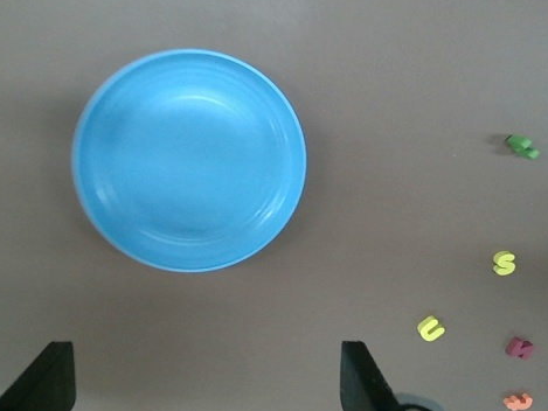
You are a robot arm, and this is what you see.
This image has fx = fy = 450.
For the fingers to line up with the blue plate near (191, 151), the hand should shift 31 millimeters to the left.
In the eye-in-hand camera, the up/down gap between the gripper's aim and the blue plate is 67 millimeters up.
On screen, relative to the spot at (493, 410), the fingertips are higher.
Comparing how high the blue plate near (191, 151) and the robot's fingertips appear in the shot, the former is higher.
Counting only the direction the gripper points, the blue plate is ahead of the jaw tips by 244 millimeters.
